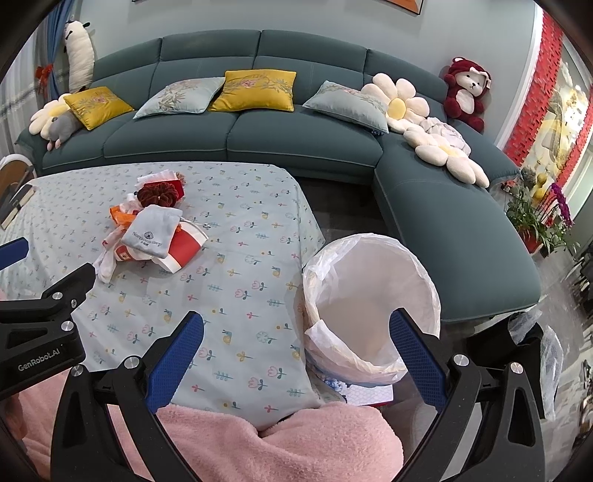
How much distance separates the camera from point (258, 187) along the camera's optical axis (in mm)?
517

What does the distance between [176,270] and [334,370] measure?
290mm

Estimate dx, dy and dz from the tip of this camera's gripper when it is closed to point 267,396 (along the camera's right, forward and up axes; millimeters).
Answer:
(-41, 119, -151)

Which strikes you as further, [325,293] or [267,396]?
[325,293]

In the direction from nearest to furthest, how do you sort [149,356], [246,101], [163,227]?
1. [149,356]
2. [163,227]
3. [246,101]

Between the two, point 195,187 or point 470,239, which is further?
point 470,239

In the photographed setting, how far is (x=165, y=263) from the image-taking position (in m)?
0.317

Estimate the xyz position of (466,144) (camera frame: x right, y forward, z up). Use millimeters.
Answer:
(1123, 1109, 701)

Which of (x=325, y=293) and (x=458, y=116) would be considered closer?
(x=325, y=293)

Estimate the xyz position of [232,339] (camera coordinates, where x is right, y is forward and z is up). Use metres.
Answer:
(-0.090, 0.292, -0.124)

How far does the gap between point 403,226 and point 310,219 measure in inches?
12.88

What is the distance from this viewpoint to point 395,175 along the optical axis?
83.3 centimetres

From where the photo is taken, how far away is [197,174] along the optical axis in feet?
1.723

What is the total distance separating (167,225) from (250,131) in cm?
75.1

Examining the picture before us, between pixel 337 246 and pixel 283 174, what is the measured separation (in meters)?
0.280

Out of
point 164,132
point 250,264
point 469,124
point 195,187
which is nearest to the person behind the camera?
point 250,264

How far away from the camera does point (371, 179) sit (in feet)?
3.412

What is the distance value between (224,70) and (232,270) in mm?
1394

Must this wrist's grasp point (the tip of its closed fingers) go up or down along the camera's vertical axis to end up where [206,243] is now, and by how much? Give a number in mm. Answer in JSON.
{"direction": "up", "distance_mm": 47}

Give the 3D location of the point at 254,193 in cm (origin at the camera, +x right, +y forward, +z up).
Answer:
(-9.7, 50.0, 12.5)

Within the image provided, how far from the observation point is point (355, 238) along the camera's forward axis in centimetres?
40.4

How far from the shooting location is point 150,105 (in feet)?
2.735

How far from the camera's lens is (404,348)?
3.60 inches

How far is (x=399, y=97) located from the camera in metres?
1.158

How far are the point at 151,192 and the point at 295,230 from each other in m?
0.294

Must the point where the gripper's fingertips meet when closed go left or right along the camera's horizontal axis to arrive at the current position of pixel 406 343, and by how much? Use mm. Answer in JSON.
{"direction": "right", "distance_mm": 48}

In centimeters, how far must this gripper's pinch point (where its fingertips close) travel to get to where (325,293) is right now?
37.7
